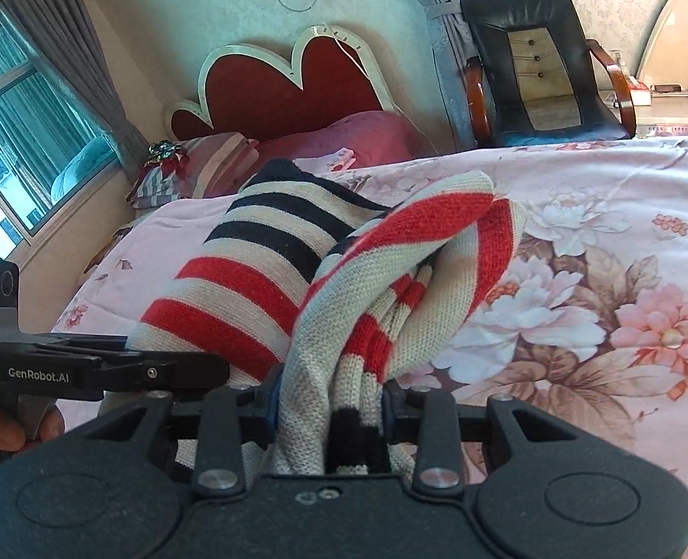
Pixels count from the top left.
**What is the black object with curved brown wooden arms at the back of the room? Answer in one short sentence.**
It is an armchair.

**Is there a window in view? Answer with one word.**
Yes

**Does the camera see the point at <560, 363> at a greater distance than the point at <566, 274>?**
No

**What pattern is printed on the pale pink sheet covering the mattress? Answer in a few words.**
Large flowers and leaves

